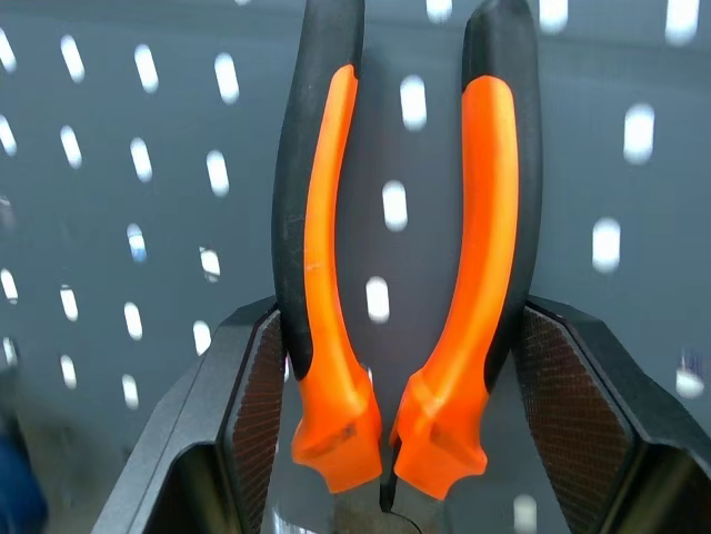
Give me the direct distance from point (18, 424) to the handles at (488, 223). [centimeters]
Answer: That's roughly 15.6 cm.
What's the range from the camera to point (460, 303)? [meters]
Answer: Approximately 0.086 m.
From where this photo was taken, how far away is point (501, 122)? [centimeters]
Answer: The camera is 8.0 cm from point (501, 122).
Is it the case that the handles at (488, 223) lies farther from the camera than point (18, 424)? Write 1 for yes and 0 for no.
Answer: 0
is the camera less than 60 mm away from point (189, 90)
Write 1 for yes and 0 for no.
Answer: 0
